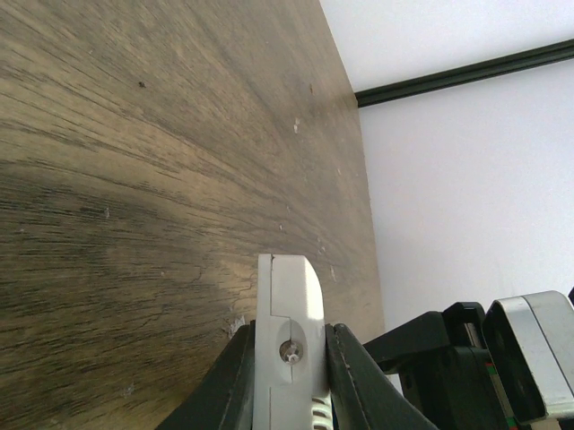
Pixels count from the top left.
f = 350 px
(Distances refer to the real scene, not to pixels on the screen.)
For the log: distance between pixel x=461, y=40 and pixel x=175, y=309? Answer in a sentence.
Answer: The distance separating pixel x=461, y=40 and pixel x=175, y=309 is roughly 78.3 centimeters.
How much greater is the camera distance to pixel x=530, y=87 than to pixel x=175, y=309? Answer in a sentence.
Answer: The additional distance from the camera to pixel x=530, y=87, beyond pixel x=175, y=309, is 62.5 centimeters.
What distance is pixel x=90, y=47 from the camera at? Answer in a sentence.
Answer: From the viewpoint of this photo, pixel x=90, y=47 is 10.3 centimeters away.
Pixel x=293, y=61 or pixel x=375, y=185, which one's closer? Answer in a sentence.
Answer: Comparing pixel x=375, y=185 and pixel x=293, y=61, the smaller distance from the camera belongs to pixel x=293, y=61.
